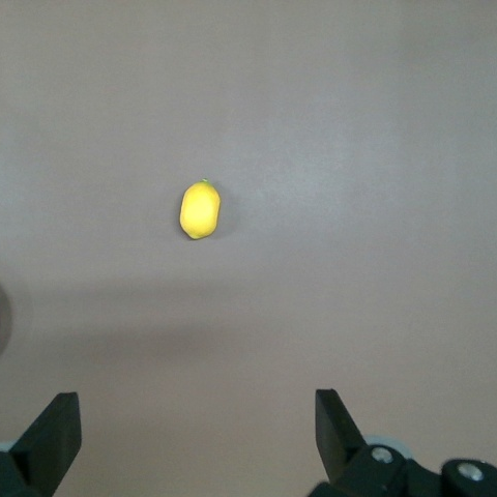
For the jaws to point directly at the lemon at 200,204, the camera frame direction is up.
In the gripper's forward direction, the gap from the tips to the lemon at 200,204 measures 43.2cm.
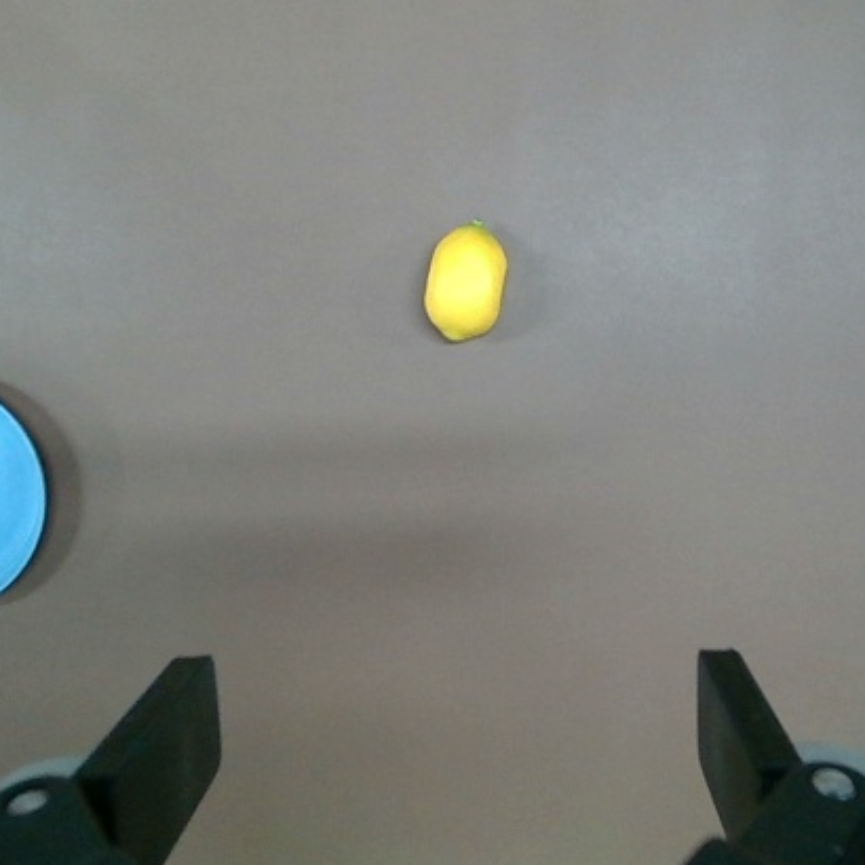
For the jaws to point directly at the lemon at 463,294, the camera frame direction is up.
In the gripper's forward direction, the gap from the tips to the lemon at 463,294 measures 43.6cm.
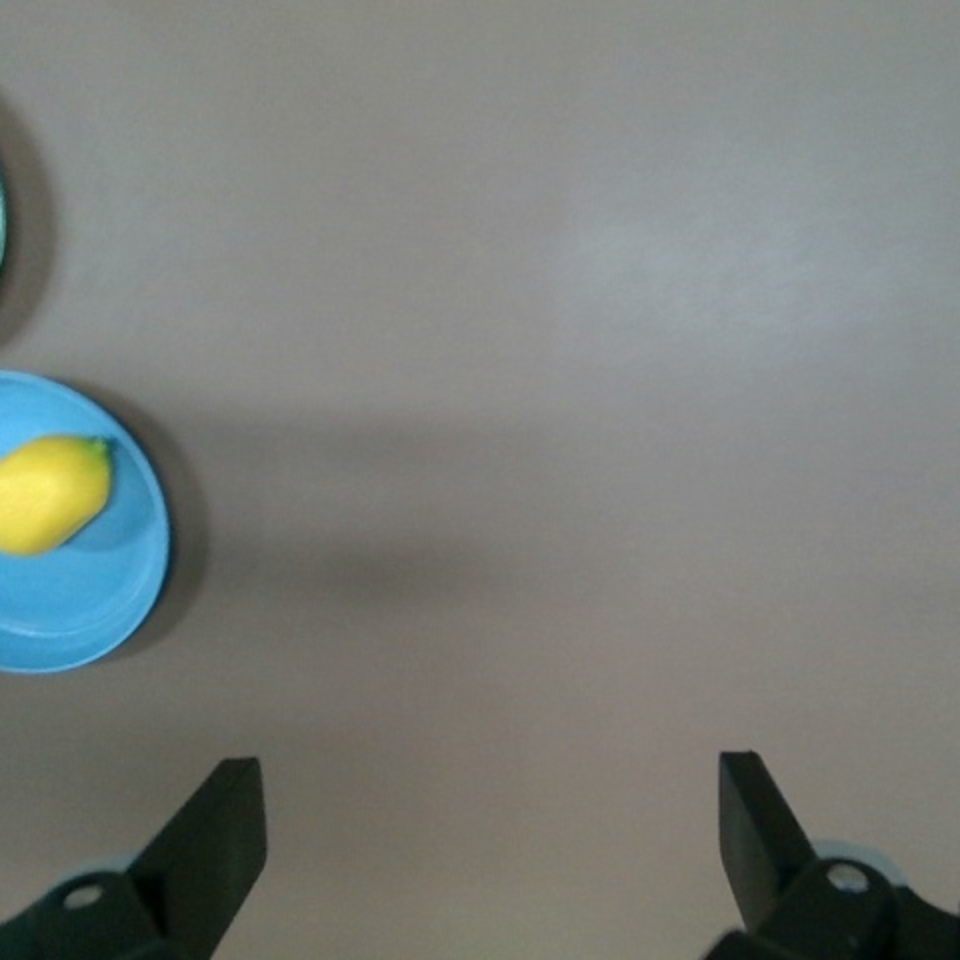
For the jaws to point directly at the lemon at 45,491, the camera frame direction is up.
In the gripper's forward direction, the gap from the tips to the lemon at 45,491 measures 29.1cm.
